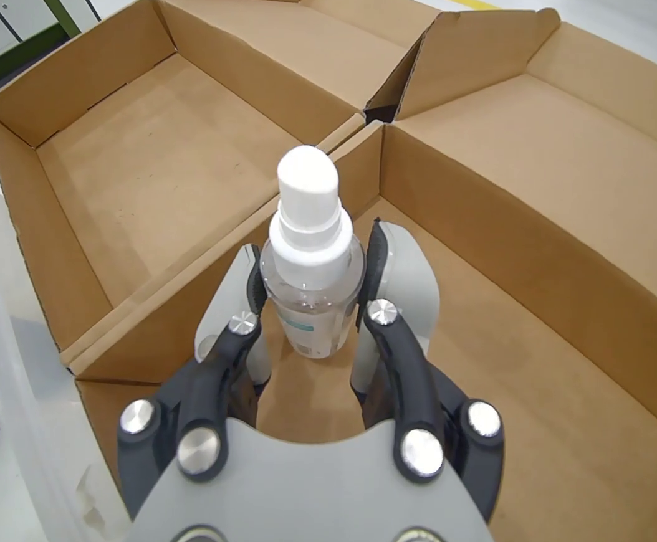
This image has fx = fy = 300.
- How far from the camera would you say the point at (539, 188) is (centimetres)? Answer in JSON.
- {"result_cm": 14.3}
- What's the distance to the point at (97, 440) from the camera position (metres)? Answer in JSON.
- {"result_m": 0.122}
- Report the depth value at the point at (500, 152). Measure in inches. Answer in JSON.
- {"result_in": 6.2}
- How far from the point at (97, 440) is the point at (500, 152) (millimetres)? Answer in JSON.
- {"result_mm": 239}
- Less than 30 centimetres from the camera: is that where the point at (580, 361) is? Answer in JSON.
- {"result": true}
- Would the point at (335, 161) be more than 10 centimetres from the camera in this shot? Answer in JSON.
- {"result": true}
